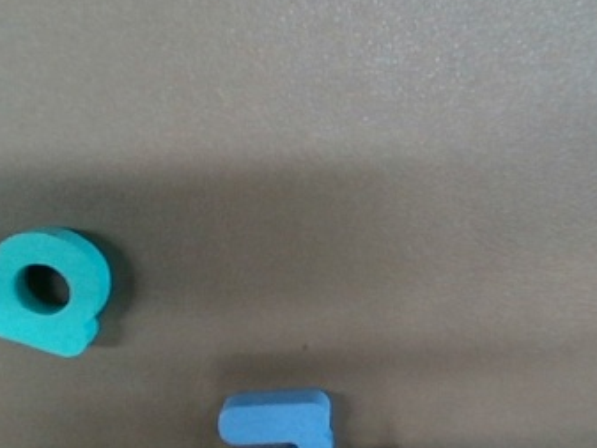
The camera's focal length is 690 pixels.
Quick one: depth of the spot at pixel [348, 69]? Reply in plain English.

It's about 0.140 meters away.

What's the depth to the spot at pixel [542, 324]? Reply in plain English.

Looks like 0.148 meters.

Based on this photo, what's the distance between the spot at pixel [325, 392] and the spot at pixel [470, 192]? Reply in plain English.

Close to 0.054 meters.

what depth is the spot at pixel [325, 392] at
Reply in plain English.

I'd estimate 0.152 meters.

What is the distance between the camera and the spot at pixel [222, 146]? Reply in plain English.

Roughly 0.143 meters.

